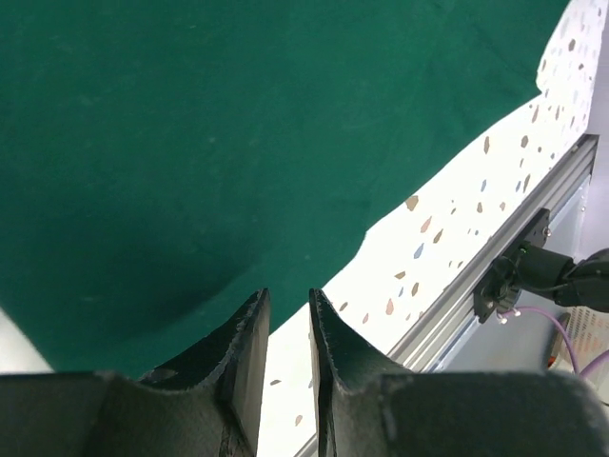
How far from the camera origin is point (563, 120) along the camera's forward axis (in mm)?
509

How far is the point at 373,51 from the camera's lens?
0.666 feet

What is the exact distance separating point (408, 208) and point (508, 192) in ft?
0.698

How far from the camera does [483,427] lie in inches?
1.19

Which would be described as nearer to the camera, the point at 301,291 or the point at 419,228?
the point at 301,291

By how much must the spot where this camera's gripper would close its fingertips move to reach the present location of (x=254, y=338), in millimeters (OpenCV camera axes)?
(-6, 2, -55)

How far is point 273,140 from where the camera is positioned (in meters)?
0.181

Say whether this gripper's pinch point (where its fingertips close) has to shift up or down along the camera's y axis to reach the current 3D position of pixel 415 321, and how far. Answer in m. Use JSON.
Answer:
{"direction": "down", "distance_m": 0.071}

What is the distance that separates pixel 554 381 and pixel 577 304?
51.6 cm

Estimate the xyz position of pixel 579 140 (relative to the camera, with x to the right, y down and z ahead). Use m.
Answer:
(0.443, -0.150, 0.603)

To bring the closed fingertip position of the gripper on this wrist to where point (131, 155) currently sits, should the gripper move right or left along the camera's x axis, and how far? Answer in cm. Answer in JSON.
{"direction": "left", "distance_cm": 6.1}

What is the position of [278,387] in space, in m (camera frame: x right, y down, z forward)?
(-0.024, 0.118, 0.278)

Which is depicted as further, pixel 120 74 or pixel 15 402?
pixel 120 74

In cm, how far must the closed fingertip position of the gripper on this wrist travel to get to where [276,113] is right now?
8.6

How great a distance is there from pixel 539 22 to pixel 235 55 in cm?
35.7

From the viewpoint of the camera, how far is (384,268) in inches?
12.80

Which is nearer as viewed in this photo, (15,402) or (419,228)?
(15,402)

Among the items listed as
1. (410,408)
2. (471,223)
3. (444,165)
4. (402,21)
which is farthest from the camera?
(471,223)

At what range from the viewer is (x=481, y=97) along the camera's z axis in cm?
33.6

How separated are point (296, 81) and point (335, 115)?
0.031 m

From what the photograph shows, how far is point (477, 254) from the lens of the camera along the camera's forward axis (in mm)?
450

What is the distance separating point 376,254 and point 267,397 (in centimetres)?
14.0

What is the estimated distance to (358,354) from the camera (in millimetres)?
83

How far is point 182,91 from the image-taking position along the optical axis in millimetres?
147

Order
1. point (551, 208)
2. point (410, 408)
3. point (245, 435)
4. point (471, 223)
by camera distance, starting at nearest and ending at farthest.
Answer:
point (410, 408)
point (245, 435)
point (471, 223)
point (551, 208)

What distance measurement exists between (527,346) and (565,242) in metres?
0.223

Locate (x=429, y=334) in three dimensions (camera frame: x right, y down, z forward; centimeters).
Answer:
(13.7, 11.9, 42.7)
